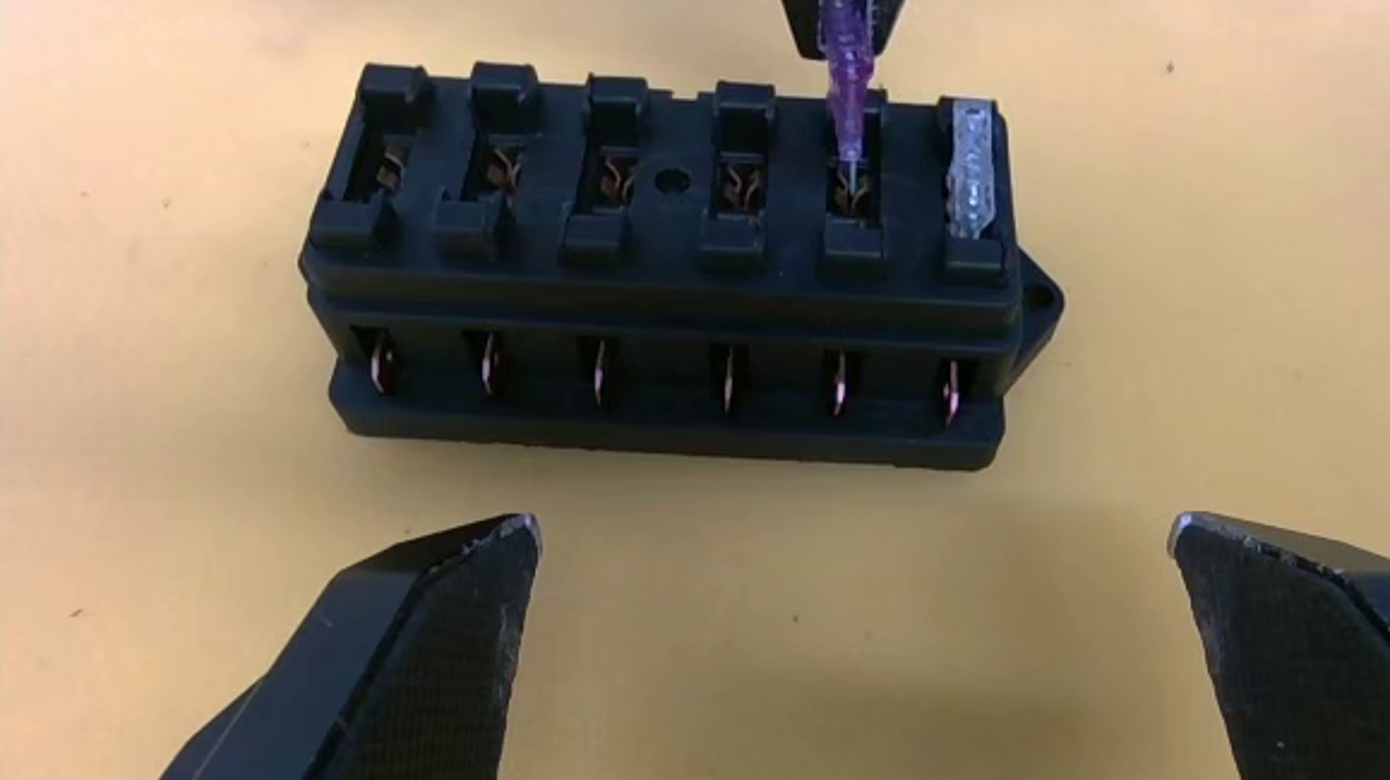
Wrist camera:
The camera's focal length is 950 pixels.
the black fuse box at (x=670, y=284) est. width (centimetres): 5
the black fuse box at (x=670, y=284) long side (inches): 4
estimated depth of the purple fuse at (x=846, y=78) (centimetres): 11
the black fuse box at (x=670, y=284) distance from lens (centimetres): 11
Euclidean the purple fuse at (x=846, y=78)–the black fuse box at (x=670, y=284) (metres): 0.03
